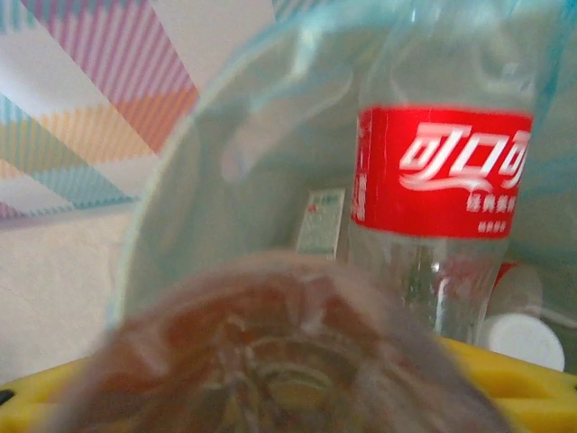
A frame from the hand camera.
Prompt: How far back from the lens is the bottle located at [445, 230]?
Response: Around 12.4 cm.

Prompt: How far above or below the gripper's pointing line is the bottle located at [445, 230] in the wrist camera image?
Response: 1.4 cm up.

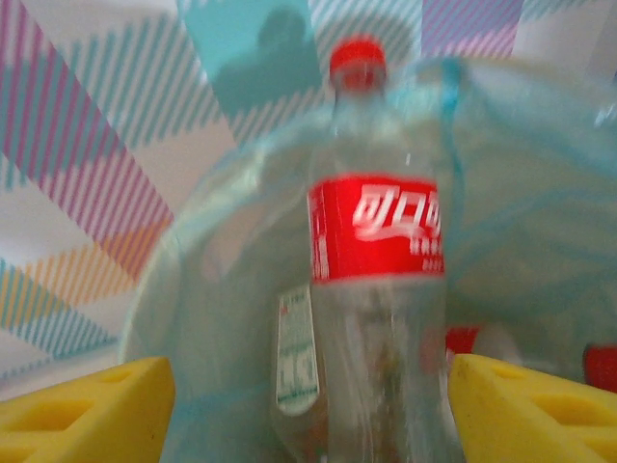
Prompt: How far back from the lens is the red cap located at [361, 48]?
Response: Around 19.7 cm.

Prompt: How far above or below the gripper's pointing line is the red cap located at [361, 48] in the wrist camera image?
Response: 7.2 cm up.

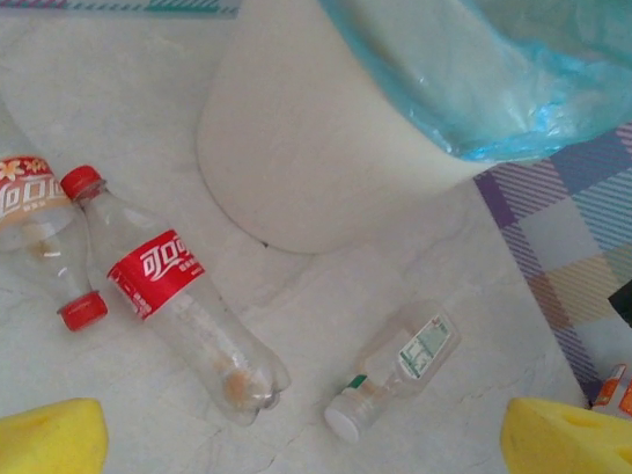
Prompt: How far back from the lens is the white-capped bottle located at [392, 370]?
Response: Around 42.0 cm.

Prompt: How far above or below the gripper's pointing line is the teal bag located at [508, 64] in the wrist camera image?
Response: 5.8 cm up.

